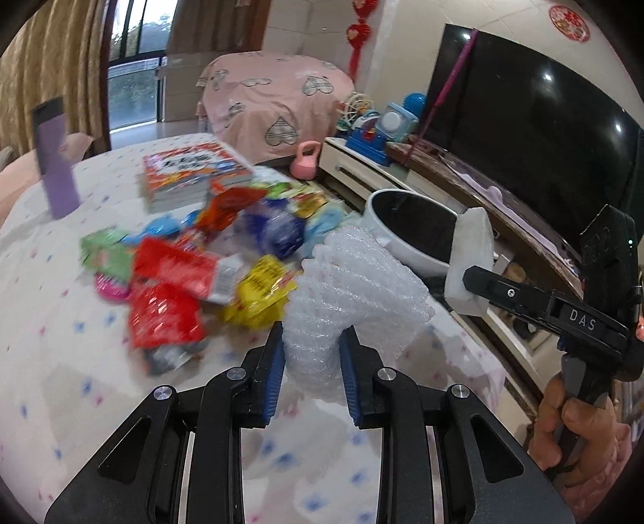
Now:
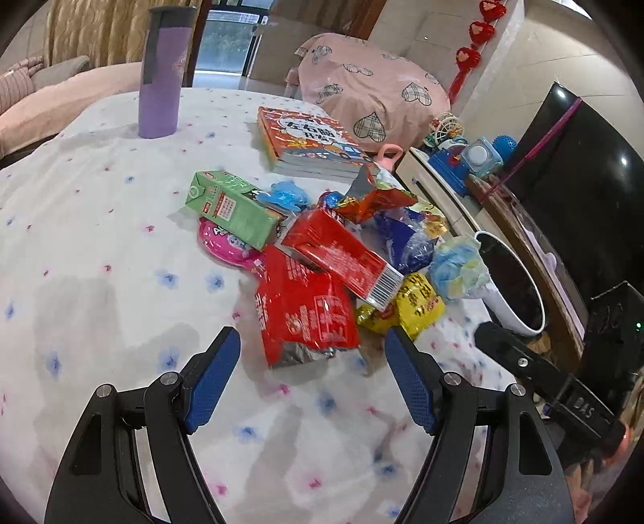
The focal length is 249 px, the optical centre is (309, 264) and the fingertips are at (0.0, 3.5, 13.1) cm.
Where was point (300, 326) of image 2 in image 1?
[143, 332]
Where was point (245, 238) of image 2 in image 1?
[122, 277]
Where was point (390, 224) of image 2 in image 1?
[253, 219]
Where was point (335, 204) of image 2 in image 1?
[191, 222]
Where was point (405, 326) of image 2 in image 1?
[253, 311]
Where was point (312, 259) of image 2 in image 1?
[150, 277]
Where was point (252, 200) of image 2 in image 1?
[119, 245]
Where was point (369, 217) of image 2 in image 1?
[231, 221]
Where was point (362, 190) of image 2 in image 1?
[212, 202]
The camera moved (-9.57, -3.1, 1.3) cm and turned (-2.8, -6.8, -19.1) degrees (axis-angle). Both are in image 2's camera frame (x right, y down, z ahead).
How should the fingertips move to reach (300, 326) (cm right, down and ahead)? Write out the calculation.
Match in image 1: (143, 332)
Lens distortion: too large to triangulate
Estimated depth ≈ 13.2 cm
Right of the camera = (x - centre x) * depth / focal length = (300 - 309) * 13.2 / 249 = -0.5 cm
Down from the camera = (y - centre y) * depth / focal length = (326 - 264) * 13.2 / 249 = 3.3 cm
Offset = (right, down, depth) - fingertips = (-0.5, 3.3, 13.2) - (0.0, 3.5, 13.1) = (-0.5, -0.2, 0.1) cm
Is that point where the fingertips would close? yes
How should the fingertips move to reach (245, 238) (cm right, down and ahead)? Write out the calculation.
Match in image 1: (122, 277)
Lens distortion: too large to triangulate
Estimated depth ≈ 19.0 cm
Right of the camera ≈ -5.0 cm
Down from the camera ≈ -2.1 cm
Offset = (right, down, depth) - fingertips = (-5.0, -2.1, 19.0) - (0.0, 3.5, 13.1) = (-5.0, -5.6, 5.9) cm
Is that point where the fingertips would close? no
